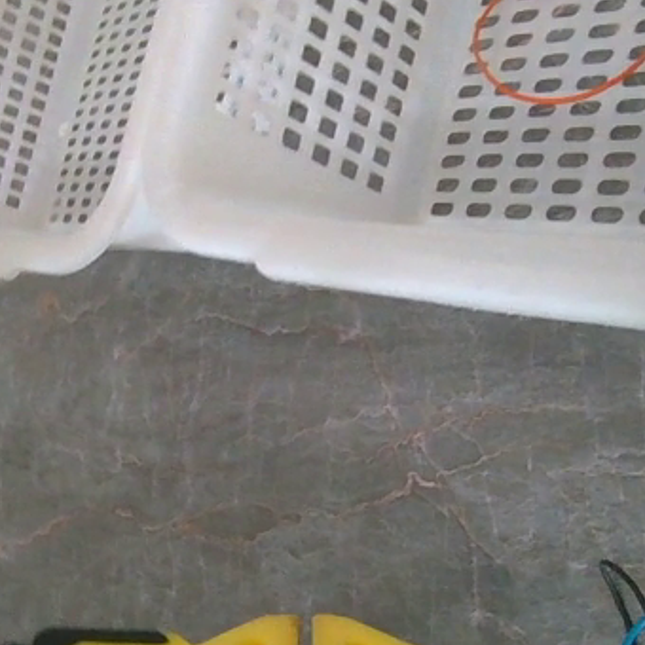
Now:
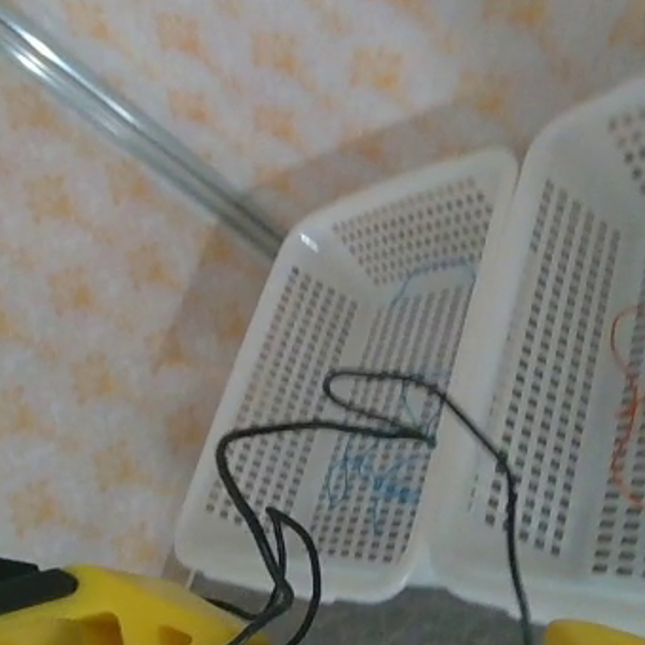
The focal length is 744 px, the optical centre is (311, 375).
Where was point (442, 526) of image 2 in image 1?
[167, 131]
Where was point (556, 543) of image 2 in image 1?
[378, 171]
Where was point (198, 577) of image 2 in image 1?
out of view
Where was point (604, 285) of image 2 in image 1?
out of view
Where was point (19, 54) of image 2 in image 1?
out of view
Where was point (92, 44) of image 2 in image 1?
out of view
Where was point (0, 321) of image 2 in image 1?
out of view
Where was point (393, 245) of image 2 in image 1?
out of view
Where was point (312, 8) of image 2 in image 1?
out of view
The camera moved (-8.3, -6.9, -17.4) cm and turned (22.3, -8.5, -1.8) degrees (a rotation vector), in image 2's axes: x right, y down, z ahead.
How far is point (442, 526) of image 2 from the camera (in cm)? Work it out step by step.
Match in image 1: (167, 131)
Lens distortion: small
With the camera's turn undone = (167, 131) rotated by (-22.3, 8.5, 1.8) degrees = (287, 428)
Parallax in x = 287 - 442 = -155 px
Pixels from centre = 287 - 311 = -24 px
Depth = (focal length * move right - pixels from centre * move ahead) / parallax = (744 * (-8.3) - (-24) * (-17.4)) / (-155) = (-6175.2 - 417.6) / (-155) = -6592.8 / (-155) = 42.5 cm
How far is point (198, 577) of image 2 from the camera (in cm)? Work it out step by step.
Match in image 1: out of view, so can't triangulate
Estimated depth ≈ 74.8 cm
